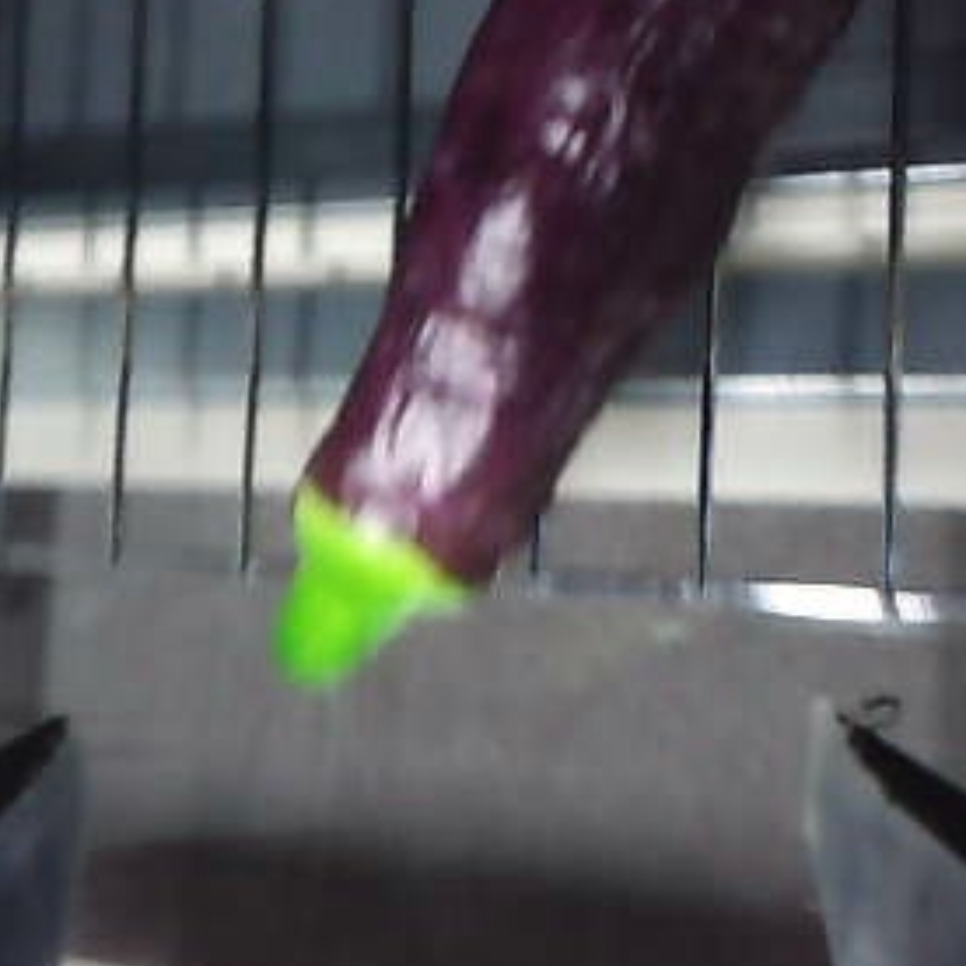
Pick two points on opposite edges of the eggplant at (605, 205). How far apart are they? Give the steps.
Actual size ≈ 3.5 cm
Edges: (446, 111), (708, 266)
Apparent size = √((708 - 446)² + (266 - 111)²) = 304 px
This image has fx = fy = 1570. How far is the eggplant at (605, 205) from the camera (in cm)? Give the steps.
Depth = focal length · actual size / apparent size = 1570 · 3.5 / 304 = 18.1 cm
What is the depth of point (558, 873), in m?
0.285
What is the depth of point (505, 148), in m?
0.173
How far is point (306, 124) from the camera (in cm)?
27.8
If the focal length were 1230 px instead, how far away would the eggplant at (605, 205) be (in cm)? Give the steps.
Depth = focal length · actual size / apparent size = 1230 · 3.5 / 304 = 14.2 cm
